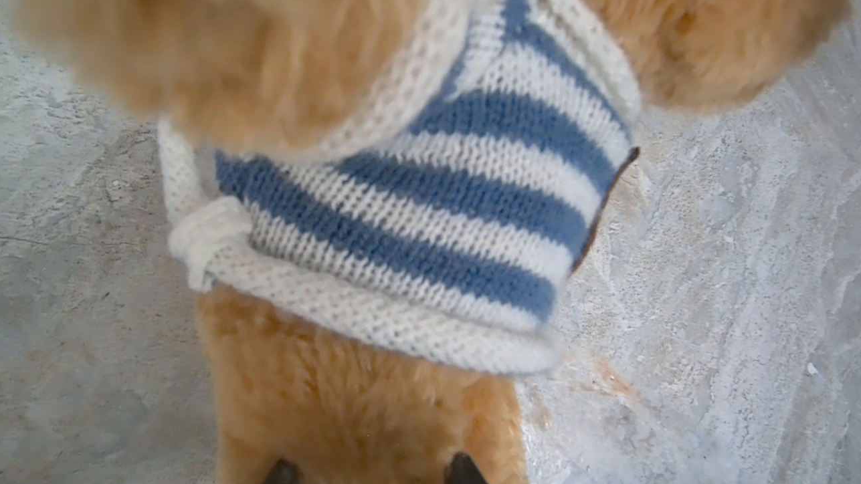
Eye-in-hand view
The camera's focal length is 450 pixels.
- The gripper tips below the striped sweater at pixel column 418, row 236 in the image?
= yes
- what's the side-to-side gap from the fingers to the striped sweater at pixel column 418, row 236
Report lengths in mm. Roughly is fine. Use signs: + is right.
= 10
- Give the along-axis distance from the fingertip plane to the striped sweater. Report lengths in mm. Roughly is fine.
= 12
